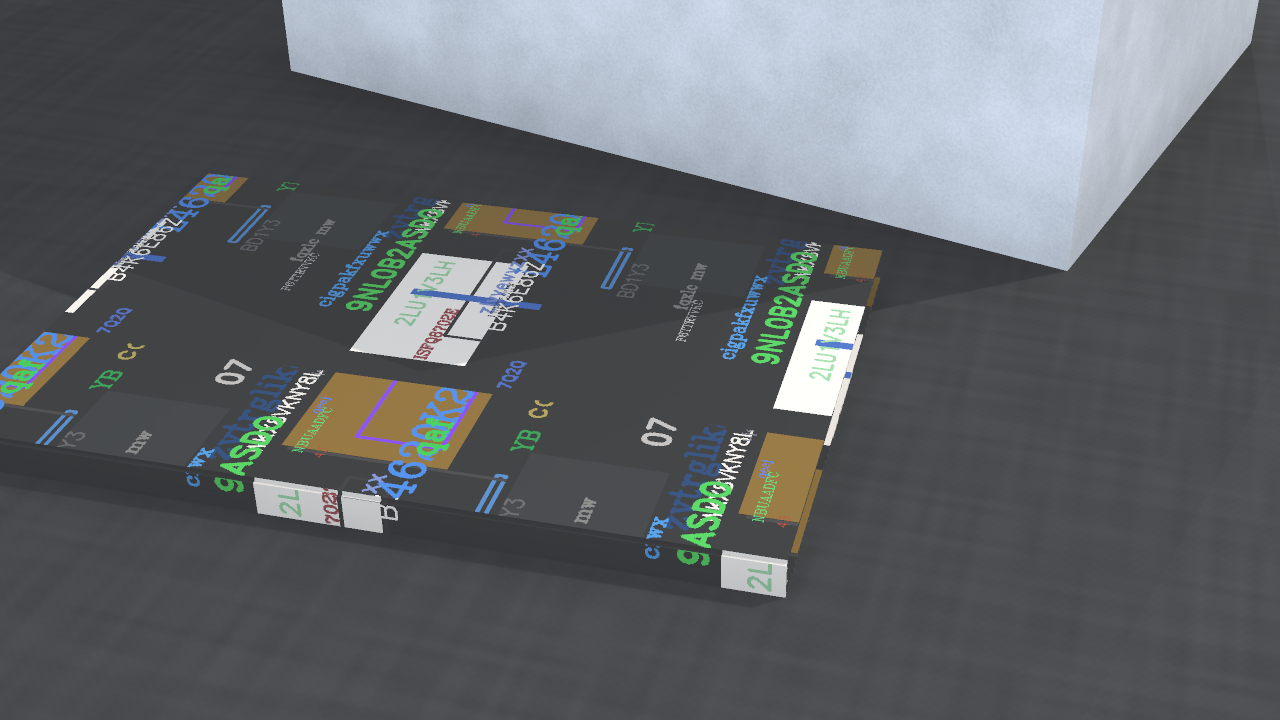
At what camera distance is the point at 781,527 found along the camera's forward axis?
1.331 feet

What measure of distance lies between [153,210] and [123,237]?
0.73 inches

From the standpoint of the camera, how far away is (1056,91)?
49.8cm

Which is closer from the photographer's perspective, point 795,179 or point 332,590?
point 332,590

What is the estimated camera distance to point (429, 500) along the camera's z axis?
0.416 m

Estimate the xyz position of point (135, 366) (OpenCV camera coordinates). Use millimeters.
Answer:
(-133, 2, 467)

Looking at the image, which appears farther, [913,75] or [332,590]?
[913,75]

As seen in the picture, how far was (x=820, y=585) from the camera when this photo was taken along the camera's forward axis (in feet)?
1.325

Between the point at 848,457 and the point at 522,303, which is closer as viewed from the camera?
the point at 848,457

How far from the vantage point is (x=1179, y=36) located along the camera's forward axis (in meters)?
0.565

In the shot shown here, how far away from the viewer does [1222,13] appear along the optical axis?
61.0 cm

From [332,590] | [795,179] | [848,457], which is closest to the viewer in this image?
[332,590]

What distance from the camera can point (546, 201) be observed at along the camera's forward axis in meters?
0.565

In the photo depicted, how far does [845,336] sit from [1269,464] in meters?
0.112

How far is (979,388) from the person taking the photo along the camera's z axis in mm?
471

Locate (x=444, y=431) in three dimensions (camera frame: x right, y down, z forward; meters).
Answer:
(-0.049, 0.018, 0.440)

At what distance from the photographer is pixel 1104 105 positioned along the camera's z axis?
0.508 metres

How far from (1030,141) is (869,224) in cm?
6.1

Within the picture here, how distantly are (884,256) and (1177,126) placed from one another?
0.443ft

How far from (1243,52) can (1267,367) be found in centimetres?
22.2

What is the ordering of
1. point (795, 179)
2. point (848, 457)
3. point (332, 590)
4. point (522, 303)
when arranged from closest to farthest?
1. point (332, 590)
2. point (848, 457)
3. point (522, 303)
4. point (795, 179)

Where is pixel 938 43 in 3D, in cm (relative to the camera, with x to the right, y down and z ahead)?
(8.6, -9.1, 51.0)

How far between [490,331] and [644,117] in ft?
0.426
